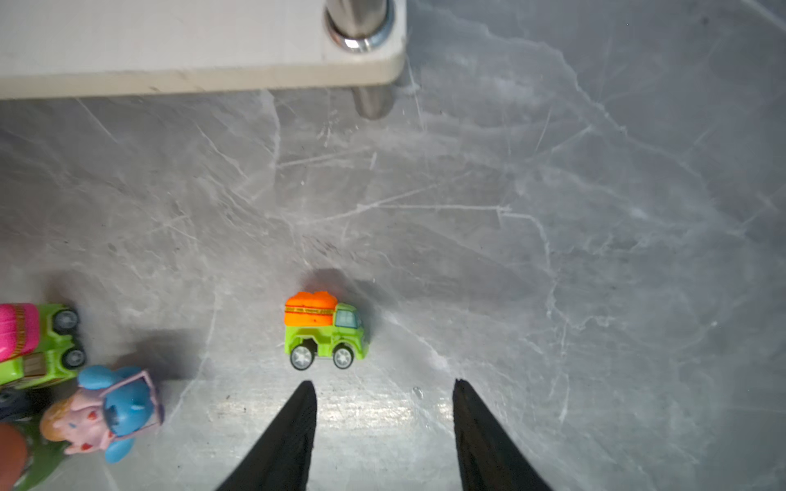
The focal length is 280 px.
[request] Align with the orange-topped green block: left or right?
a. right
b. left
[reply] b
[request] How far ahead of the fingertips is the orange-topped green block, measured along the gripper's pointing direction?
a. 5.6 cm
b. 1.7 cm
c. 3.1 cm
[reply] a
